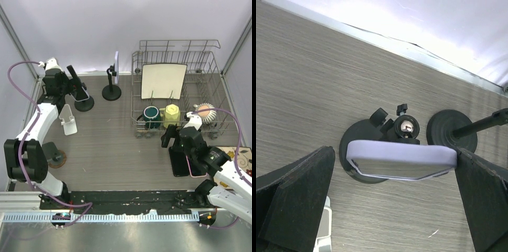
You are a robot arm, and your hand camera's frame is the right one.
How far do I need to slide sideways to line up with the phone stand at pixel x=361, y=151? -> 1.8 cm to the left
